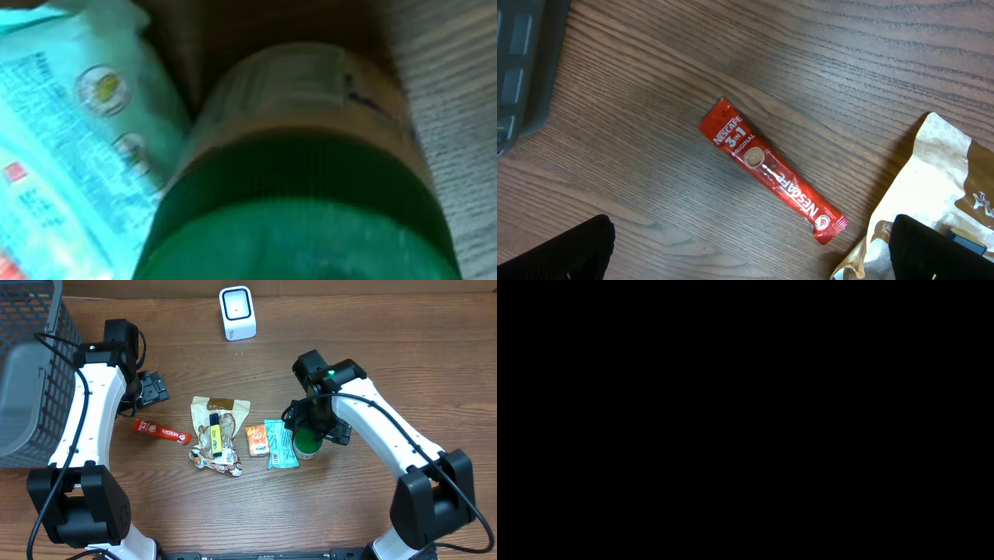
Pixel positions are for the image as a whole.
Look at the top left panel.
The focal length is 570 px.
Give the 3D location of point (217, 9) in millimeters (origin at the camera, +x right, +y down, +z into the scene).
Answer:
(-8, -37, 165)

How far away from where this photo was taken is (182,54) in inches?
6.79

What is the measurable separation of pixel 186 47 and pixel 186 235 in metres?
0.084

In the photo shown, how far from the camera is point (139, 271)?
0.106 meters

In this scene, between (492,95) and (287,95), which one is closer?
(287,95)

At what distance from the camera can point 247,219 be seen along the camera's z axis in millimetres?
97

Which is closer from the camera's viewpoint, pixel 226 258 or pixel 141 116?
pixel 226 258

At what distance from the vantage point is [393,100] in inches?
5.82

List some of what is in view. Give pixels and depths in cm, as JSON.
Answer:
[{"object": "teal packet", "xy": [16, 141], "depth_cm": 16.1}]

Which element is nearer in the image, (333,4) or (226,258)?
(226,258)

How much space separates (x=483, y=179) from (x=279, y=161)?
0.347 ft

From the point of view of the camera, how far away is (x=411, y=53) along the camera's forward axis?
0.164 meters

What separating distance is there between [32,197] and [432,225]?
11.8 cm

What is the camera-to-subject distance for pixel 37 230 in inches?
7.01

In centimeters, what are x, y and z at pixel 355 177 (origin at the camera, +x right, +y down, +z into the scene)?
(1.9, 0.7, 10.0)

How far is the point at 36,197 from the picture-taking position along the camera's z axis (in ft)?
0.564

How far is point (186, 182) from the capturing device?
0.113 metres

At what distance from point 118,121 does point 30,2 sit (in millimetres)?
49
